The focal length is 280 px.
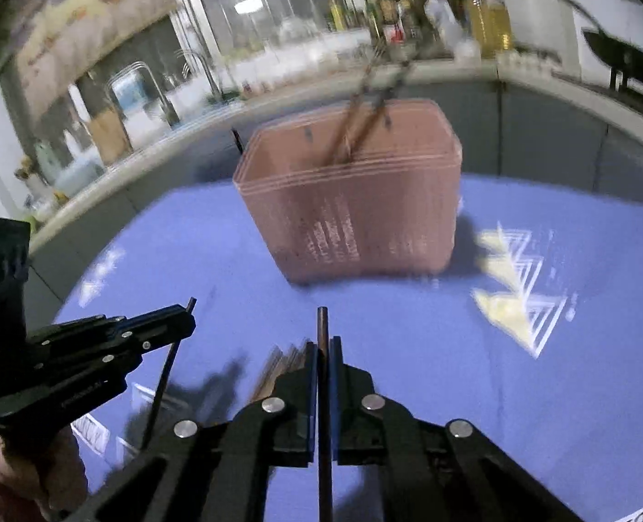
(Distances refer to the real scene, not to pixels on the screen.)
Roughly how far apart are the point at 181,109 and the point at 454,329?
1280mm

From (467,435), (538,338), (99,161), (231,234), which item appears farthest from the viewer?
(99,161)

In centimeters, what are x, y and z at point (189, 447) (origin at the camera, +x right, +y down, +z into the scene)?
(-3.3, 4.5, 5.3)

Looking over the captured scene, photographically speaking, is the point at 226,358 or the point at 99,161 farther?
the point at 99,161

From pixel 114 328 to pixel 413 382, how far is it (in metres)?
0.200

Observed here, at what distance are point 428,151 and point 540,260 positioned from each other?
5.79 inches

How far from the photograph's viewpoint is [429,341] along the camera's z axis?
18.5 centimetres

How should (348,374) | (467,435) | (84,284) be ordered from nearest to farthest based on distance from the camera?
1. (467,435)
2. (348,374)
3. (84,284)

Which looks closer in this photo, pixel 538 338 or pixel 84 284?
pixel 538 338

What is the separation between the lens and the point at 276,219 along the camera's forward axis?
21.4 centimetres

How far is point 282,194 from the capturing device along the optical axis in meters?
0.196

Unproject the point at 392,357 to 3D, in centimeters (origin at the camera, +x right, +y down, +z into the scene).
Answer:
(5.0, 6.7, 18.4)

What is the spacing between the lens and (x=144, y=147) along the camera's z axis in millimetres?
950

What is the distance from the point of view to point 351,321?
215 mm

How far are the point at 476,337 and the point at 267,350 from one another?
16.1 centimetres

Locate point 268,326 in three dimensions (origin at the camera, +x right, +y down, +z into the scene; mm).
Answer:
(-45, 55, 232)

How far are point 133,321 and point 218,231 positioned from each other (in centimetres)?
24.0

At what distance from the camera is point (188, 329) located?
0.163 meters

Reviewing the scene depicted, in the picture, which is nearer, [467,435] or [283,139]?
[467,435]

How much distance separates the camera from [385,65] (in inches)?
24.46

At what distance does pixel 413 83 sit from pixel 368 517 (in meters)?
0.795

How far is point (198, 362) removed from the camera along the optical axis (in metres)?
0.222

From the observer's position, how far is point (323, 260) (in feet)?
0.784
